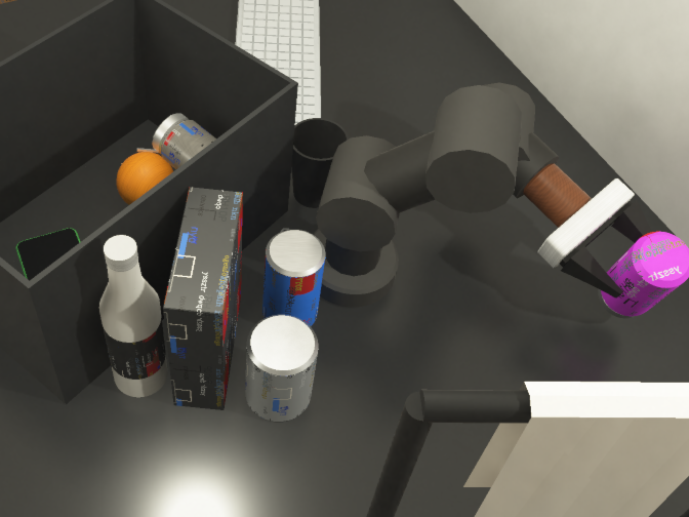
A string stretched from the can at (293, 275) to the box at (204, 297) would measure 0.142m.
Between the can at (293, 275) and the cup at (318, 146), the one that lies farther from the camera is the cup.
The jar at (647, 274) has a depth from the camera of 0.914m.
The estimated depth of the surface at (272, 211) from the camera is 1.092m.
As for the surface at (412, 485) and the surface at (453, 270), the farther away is the surface at (453, 270).
